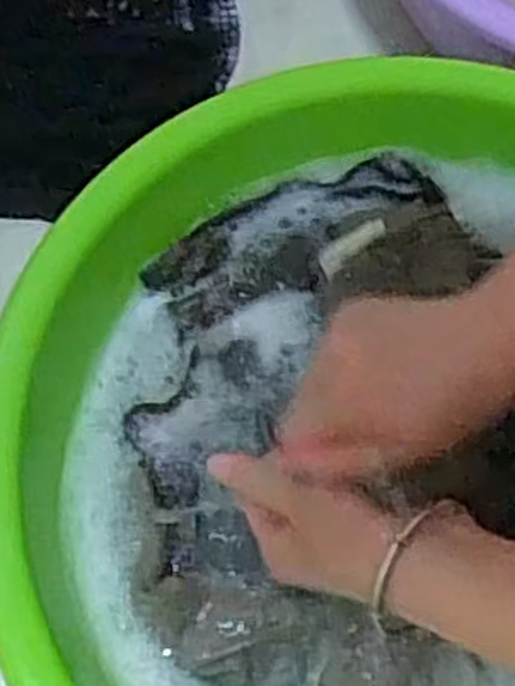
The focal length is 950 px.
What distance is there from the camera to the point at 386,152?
1.915 feet

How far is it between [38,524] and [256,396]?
0.457 ft

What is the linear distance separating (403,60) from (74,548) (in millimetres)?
330

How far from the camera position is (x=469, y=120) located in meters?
0.56

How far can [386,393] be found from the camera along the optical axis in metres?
0.43

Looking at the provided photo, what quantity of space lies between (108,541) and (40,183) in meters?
0.29

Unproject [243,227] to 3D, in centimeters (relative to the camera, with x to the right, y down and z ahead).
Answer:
(-0.9, -7.2, 58.8)

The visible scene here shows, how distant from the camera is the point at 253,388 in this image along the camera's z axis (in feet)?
1.83

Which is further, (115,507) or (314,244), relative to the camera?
(314,244)

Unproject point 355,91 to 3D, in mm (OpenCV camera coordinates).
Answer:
(57, -146, 543)

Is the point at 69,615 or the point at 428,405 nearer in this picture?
the point at 428,405

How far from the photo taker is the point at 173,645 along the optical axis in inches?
19.96

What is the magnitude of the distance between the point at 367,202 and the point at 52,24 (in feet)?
0.83

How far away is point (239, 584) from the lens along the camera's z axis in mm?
526

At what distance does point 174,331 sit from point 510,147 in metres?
0.23

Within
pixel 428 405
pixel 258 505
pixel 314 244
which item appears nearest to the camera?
pixel 428 405

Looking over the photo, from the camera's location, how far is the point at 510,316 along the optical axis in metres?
0.43

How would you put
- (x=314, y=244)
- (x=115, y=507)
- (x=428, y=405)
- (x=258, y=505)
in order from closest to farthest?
(x=428, y=405)
(x=258, y=505)
(x=115, y=507)
(x=314, y=244)

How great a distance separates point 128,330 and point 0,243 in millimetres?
181

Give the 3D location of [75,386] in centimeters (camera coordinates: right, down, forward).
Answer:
(-10.4, 2.4, 54.9)

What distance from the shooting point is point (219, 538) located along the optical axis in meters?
0.54

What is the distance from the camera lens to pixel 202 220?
573mm

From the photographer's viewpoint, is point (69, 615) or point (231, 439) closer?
point (69, 615)
